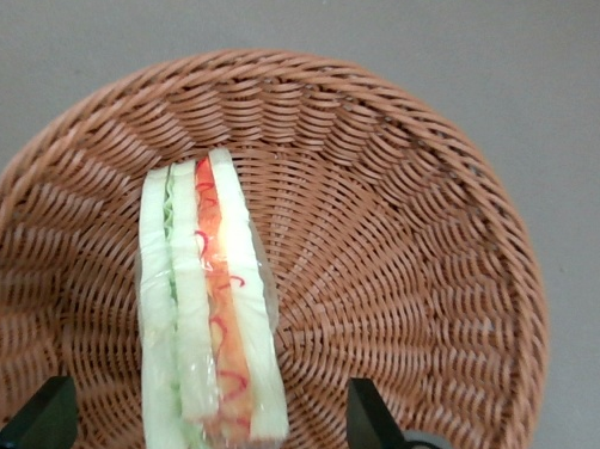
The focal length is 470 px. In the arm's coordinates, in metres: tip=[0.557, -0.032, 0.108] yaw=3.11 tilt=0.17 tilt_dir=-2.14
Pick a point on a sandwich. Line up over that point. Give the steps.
Sandwich: pixel (209, 314)
Where the gripper would land: (215, 386)
Offset right in the picture ≈ -0.002 m
Offset up in the picture ≈ 0.023 m
Picture right, in the arm's axes = (cos(yaw), sin(yaw)) = (cos(3.11), sin(3.11)) = (-1.000, 0.032)
Picture up, in the arm's axes = (-sin(yaw), cos(yaw)) = (-0.032, -1.000)
Move = offset right · picture right + offset up · picture up = -0.002 · (-1.000, 0.032) + 0.023 · (-0.032, -1.000) = (0.001, -0.023) m
Goal = tip + move = (0.557, -0.032) + (0.001, -0.023) = (0.558, -0.055) m
Distance to move = √(0.001² + (-0.023)²) = 0.023 m
Lined up to begin with (within 0.02 m)? 0.023 ≥ 0.02, so no
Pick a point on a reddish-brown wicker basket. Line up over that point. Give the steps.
Reddish-brown wicker basket: pixel (426, 254)
Where the gripper would land: (215, 386)
Offset right in the picture ≈ 0.125 m
Offset up in the picture ≈ 0.039 m
Picture right, in the arm's axes = (cos(yaw), sin(yaw)) = (cos(3.11), sin(3.11)) = (-1.000, 0.032)
Picture up, in the arm's axes = (-sin(yaw), cos(yaw)) = (-0.032, -1.000)
Move = offset right · picture right + offset up · picture up = 0.125 · (-1.000, 0.032) + 0.039 · (-0.032, -1.000) = (-0.126, -0.035) m
Goal = tip + move = (0.557, -0.032) + (-0.126, -0.035) = (0.431, -0.067) m
Distance to move = √((-0.126)² + (-0.035)²) = 0.131 m
Lined up to begin with (within 0.02 m)? 0.131 ≥ 0.02, so no
